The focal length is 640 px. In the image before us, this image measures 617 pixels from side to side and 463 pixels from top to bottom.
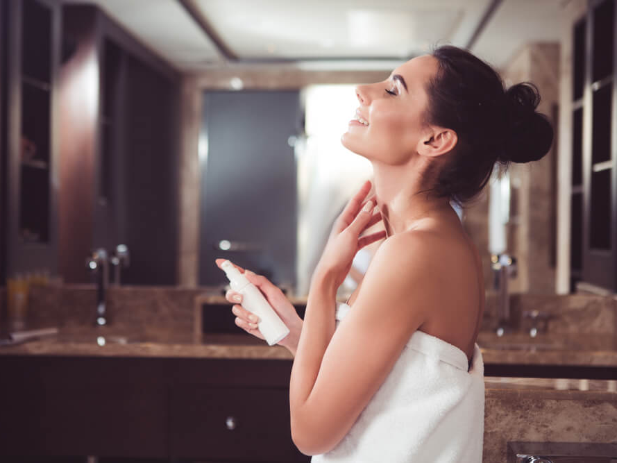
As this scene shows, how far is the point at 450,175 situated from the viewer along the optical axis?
0.75m

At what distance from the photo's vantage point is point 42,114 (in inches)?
111

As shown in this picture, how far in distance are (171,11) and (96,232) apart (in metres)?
1.27

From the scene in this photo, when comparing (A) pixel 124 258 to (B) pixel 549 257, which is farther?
(B) pixel 549 257

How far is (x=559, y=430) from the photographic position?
92 cm

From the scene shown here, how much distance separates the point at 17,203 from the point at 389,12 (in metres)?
2.14

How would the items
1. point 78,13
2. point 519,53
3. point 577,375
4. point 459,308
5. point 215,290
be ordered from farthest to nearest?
point 519,53, point 78,13, point 215,290, point 577,375, point 459,308

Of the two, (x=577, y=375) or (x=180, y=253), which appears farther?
(x=180, y=253)

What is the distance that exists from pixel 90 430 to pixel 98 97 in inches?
83.5

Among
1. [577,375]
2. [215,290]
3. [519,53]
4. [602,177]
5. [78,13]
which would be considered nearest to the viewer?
[577,375]

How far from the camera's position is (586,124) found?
277 centimetres

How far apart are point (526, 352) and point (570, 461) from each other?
0.94 m

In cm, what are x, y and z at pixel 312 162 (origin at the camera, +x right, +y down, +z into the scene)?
(3, -51, 468)

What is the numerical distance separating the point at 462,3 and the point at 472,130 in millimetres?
2900

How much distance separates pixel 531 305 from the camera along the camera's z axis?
2166mm

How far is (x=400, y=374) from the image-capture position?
2.28ft

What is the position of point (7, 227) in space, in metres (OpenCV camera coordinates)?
(-1.16, -0.02, 2.45)

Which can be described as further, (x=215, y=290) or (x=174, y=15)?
(x=174, y=15)

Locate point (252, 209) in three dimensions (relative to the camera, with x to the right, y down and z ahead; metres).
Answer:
(-0.42, -0.16, 4.79)

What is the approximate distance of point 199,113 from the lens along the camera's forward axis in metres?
4.76

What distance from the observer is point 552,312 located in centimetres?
216

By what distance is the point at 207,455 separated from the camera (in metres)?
1.87

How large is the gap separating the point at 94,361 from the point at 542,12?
286 cm
